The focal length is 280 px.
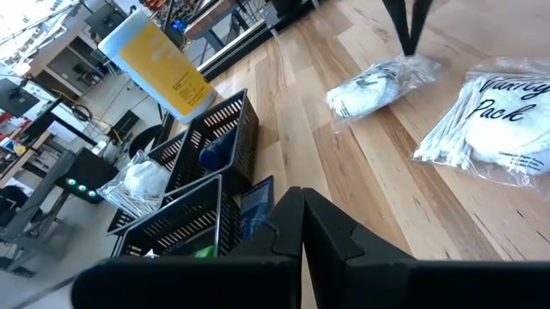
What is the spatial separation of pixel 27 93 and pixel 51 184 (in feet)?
4.385

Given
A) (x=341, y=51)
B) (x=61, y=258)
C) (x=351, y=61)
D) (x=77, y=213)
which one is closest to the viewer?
(x=351, y=61)

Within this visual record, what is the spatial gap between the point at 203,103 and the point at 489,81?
500mm

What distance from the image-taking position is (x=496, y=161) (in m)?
0.182

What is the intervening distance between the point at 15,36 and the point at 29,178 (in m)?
2.315

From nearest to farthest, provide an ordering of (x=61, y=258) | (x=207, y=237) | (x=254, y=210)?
(x=254, y=210) → (x=207, y=237) → (x=61, y=258)

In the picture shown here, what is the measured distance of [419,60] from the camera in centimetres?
30.6

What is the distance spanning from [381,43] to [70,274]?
3.204 m

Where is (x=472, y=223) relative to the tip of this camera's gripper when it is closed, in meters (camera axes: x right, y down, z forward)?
(0.119, 0.025, 0.073)

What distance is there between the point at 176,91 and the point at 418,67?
0.440 metres

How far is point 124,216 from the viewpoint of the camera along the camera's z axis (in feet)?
1.277

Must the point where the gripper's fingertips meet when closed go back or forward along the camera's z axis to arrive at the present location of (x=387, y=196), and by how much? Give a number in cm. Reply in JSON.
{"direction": "forward", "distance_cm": 12.1}

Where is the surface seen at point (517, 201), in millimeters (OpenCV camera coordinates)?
(154, 28, 176)

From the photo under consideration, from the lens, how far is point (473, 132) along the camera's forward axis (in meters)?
0.198

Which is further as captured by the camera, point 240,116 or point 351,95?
point 240,116

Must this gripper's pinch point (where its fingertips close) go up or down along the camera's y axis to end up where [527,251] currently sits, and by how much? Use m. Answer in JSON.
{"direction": "down", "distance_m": 0.035}

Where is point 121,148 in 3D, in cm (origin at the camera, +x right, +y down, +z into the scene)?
(-212.3, -11.1, 377.6)

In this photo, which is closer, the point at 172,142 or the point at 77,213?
the point at 172,142

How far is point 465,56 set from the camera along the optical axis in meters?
0.274

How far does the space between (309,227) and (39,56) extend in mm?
5807

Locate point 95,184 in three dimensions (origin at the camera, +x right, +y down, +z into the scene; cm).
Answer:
(-211.0, 31.5, 321.1)

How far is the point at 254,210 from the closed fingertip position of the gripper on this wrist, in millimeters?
180

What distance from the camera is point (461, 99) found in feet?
0.756

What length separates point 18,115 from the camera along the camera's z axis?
3.303 metres

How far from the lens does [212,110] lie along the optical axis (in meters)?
0.429

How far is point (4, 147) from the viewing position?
119.92 inches

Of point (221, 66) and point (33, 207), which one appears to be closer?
point (221, 66)
